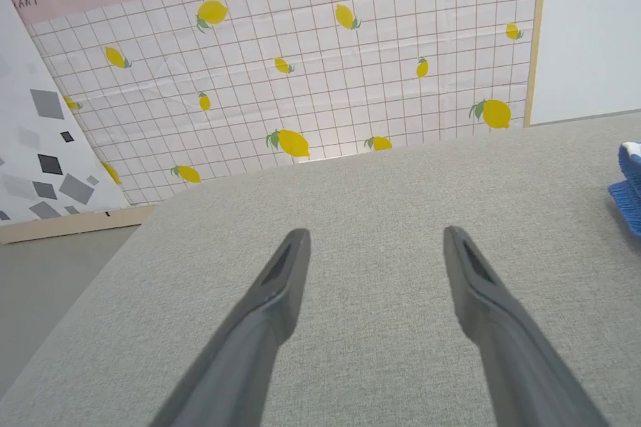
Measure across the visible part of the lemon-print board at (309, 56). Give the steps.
Actual size ≈ 124.2 cm
Edges: (68, 105), (535, 12)
Size in the image = √((535 − 68)² + (105 − 12)²) = 476 px
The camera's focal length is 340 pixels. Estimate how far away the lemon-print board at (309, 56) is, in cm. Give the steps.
Distance from the camera = focal length × actual size / size in the image = 340 × 124.2 / 476 = 88.7 cm
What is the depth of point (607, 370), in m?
0.190
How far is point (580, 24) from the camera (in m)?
1.002
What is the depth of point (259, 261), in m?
0.310
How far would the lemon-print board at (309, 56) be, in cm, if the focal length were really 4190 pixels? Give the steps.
Distance from the camera = focal length × actual size / size in the image = 4190 × 124.2 / 476 = 1093.3 cm
